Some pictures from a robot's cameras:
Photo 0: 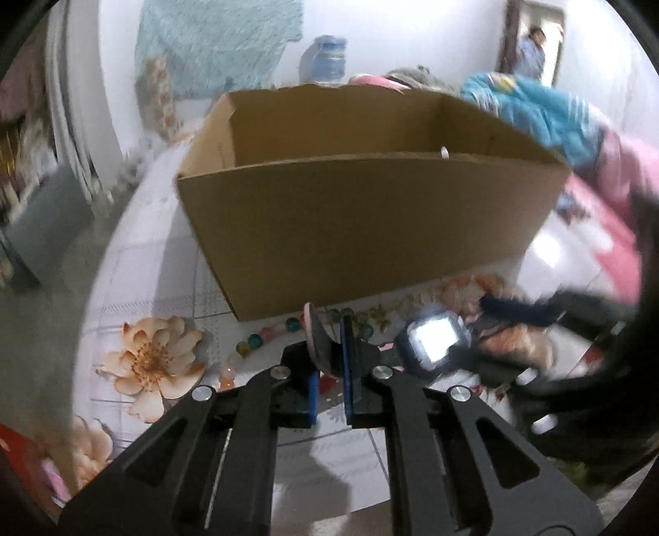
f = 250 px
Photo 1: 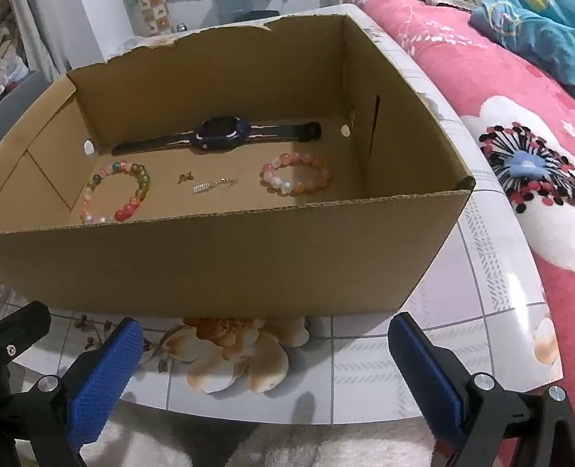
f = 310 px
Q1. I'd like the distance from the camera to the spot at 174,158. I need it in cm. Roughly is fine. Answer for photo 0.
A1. 36

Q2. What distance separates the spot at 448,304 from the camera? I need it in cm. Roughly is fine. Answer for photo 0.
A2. 19

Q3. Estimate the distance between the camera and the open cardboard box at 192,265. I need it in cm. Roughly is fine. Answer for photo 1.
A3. 12

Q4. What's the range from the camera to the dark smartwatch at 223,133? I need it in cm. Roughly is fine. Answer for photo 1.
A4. 28

